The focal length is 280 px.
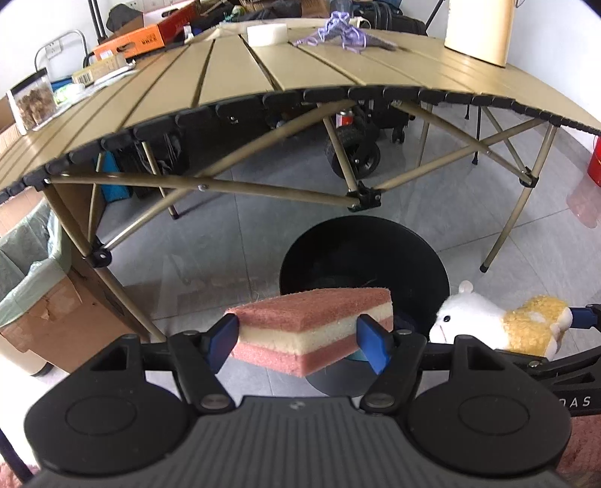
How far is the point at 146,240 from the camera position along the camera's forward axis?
781 millimetres

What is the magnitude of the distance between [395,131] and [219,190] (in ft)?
3.269

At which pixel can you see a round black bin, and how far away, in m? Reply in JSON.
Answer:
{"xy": [413, 255], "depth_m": 0.397}

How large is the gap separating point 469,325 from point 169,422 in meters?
0.212

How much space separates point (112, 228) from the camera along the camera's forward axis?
82.6cm

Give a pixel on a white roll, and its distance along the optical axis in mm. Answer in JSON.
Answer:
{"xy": [266, 33], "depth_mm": 317}

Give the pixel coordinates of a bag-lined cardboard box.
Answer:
(41,285)

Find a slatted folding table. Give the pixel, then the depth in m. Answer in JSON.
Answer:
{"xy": [233, 86], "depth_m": 0.186}

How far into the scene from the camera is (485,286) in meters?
0.624

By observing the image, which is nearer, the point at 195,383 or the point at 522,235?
the point at 195,383

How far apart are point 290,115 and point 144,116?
1.127 meters

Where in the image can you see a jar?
[32,101]

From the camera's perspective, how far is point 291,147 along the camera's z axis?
1.069m

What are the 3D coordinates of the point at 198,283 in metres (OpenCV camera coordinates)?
(-0.254, 0.082, 0.676)

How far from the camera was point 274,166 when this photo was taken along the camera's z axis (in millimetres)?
983

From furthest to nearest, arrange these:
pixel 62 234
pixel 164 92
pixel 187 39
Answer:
pixel 187 39, pixel 62 234, pixel 164 92

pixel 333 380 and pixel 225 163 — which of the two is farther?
pixel 333 380

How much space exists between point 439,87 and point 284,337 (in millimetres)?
225

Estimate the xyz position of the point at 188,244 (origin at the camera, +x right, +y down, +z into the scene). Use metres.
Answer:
(-0.319, -0.017, 0.761)

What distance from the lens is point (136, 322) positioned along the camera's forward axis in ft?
1.858

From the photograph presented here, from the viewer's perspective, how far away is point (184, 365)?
2.94 inches

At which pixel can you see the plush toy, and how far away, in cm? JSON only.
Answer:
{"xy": [499, 322], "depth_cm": 16.7}

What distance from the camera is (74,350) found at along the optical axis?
15.62 inches
